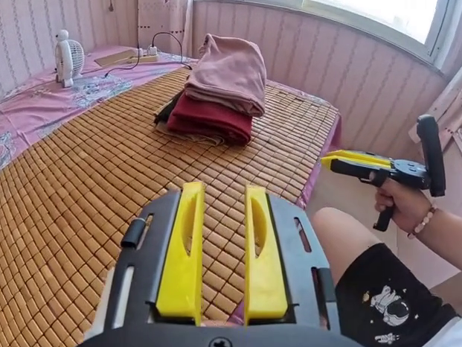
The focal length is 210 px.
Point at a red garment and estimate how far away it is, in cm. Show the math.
Position in the image: (190, 115)
Opposite edges: (172, 111), (251, 132)
Apparent size = √((251 − 172)² + (132 − 111)²) = 82 px
True size ≈ 30.9 cm
Depth = focal length × true size / apparent size = 210 × 30.9 / 82 = 79.1 cm
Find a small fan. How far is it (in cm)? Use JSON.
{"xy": [68, 53], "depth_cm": 100.8}
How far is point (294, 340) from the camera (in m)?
0.049
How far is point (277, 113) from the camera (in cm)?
101.1
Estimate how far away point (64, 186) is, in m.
0.608
